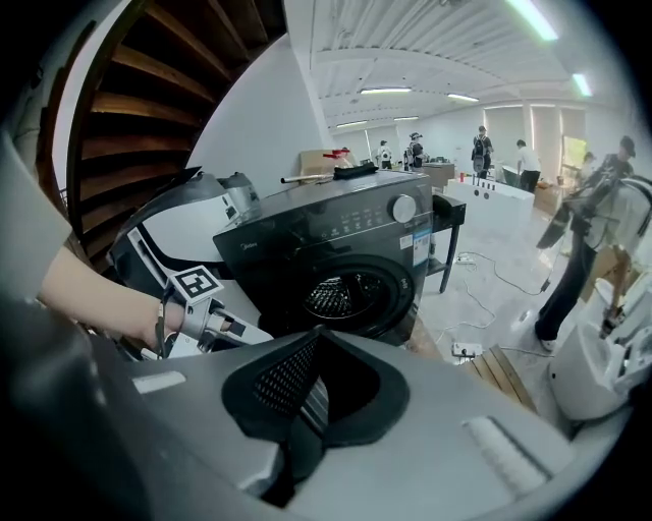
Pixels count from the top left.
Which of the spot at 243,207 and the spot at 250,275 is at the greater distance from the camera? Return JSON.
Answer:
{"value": "spot at 243,207"}
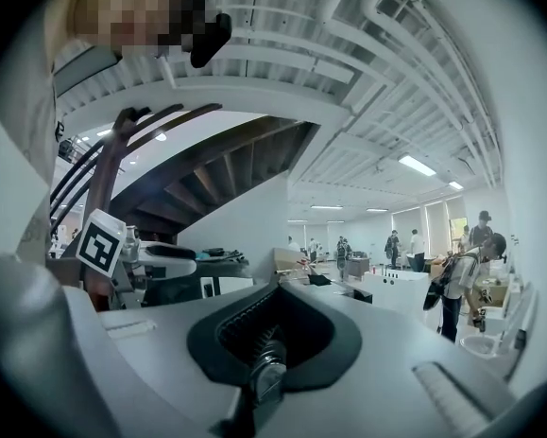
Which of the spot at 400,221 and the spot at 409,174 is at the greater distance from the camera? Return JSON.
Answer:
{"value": "spot at 400,221"}
